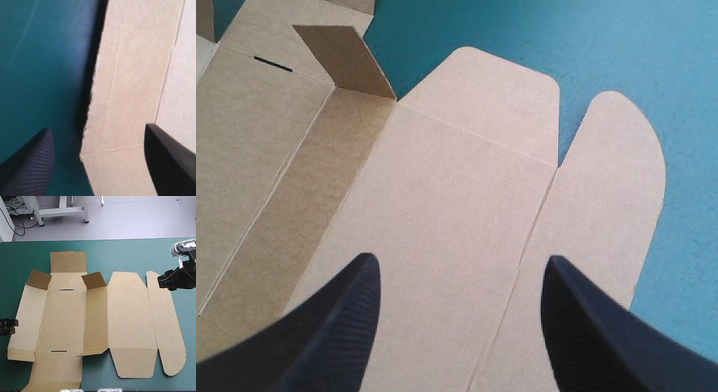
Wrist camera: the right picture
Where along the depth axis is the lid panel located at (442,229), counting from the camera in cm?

Along the camera's viewing axis, the lid panel located at (442,229) is 40.4 centimeters out.

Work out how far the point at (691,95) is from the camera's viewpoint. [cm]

Relative to the camera, the point at (691,95) sits at a depth of 41.4 centimeters.

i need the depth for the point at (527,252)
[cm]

The point at (527,252) appears at a camera distance of 38.7 centimeters.

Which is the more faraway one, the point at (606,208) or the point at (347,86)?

Of the point at (606,208) and the point at (347,86), the one sitting further away is the point at (347,86).

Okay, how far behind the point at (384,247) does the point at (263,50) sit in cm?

Relative to the camera, the point at (263,50) is deeper than the point at (384,247) by 10.3 centimeters.

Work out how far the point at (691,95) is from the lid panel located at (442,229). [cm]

The distance separating the point at (691,95) and the lid panel located at (442,229) is roughly 28.8 centimeters.

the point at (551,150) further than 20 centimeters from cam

yes

